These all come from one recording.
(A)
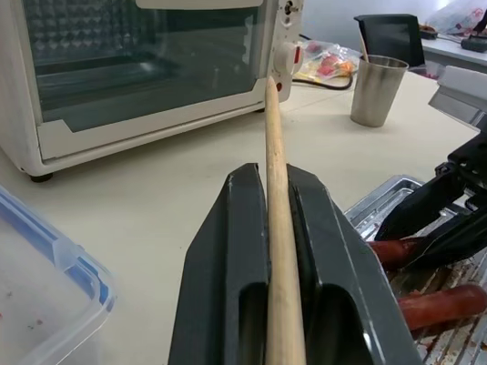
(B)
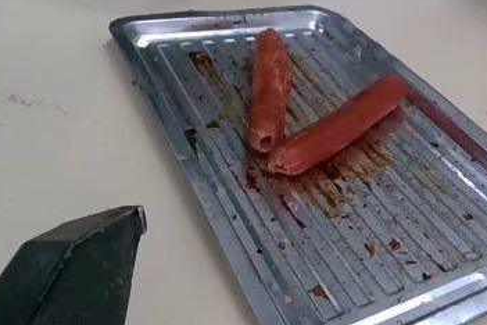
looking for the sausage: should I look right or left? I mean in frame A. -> Right
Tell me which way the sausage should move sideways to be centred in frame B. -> Left
